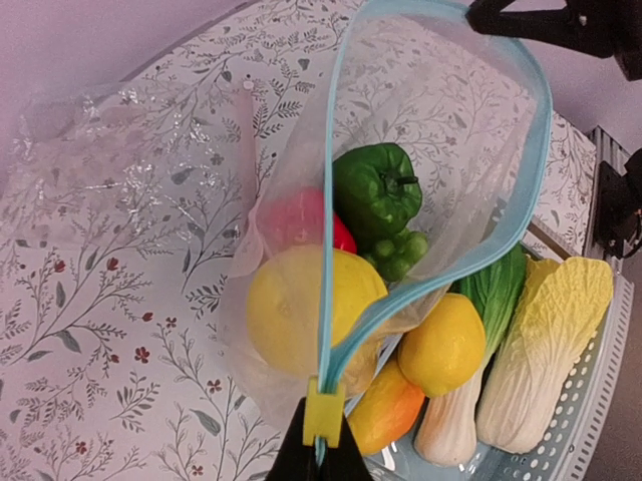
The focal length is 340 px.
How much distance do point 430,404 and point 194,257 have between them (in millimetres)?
273

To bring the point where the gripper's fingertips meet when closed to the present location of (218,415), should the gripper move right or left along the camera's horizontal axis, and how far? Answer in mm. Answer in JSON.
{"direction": "left", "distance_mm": 93}

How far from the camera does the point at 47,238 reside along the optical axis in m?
0.327

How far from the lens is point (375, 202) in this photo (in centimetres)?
23.1

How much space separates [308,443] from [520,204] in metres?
0.134

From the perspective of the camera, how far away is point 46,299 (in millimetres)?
299

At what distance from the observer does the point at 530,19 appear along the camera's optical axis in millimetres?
133

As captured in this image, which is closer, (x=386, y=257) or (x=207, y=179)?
(x=386, y=257)

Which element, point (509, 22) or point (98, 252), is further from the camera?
point (98, 252)

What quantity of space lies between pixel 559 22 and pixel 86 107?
1.739ft

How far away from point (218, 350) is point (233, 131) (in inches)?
10.34

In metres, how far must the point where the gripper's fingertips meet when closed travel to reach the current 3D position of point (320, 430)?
0.024

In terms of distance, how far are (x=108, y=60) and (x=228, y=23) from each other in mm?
220

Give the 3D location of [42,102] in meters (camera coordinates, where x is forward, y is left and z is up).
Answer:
(0.338, 0.375, 0.182)

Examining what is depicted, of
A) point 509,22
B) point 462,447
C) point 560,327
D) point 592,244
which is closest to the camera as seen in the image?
point 509,22

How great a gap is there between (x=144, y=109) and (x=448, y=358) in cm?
46.7

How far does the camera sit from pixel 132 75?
0.449 metres

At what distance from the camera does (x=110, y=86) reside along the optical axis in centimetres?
43.3

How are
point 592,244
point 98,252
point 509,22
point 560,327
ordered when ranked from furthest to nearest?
point 592,244
point 98,252
point 560,327
point 509,22

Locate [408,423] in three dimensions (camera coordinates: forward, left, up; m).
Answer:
(0.246, -0.075, -0.154)

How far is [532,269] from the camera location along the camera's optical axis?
0.295 metres

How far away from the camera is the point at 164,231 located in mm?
347

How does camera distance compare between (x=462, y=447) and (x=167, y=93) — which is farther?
(x=167, y=93)

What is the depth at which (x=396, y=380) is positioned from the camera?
0.253 meters

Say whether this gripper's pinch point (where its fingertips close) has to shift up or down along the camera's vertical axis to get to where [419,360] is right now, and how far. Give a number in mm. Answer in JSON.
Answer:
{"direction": "down", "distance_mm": 37}

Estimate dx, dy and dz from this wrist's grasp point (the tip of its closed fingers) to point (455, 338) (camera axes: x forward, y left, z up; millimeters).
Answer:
(131, -99, -22)

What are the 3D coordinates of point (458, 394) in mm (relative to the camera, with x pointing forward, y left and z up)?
(258, -122, -137)
